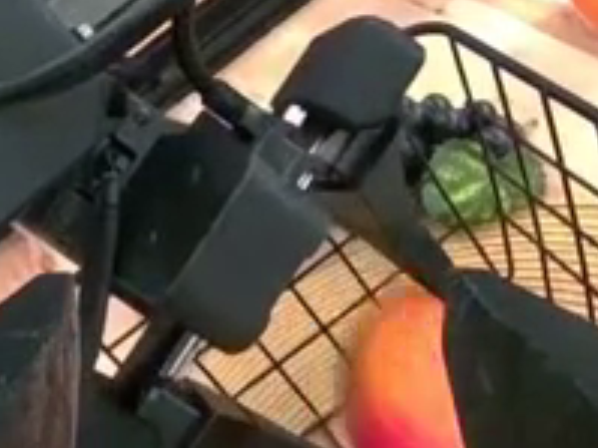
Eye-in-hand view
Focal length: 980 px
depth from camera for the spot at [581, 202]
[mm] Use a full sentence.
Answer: The camera is separated from the spot at [581, 202] by 454 millimeters.
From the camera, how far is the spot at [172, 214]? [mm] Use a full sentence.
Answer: The estimated depth of the spot at [172, 214] from the camera is 268 millimeters.
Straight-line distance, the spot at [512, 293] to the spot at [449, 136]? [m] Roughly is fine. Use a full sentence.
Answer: The distance separating the spot at [512, 293] and the spot at [449, 136] is roughly 0.40 meters.
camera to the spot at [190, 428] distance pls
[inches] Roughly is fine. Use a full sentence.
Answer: The spot at [190, 428] lies at roughly 12 inches from the camera.
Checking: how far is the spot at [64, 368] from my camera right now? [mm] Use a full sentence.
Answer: In camera coordinates, the spot at [64, 368] has a depth of 93 millimeters.
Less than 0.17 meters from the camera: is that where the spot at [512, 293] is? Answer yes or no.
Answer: yes
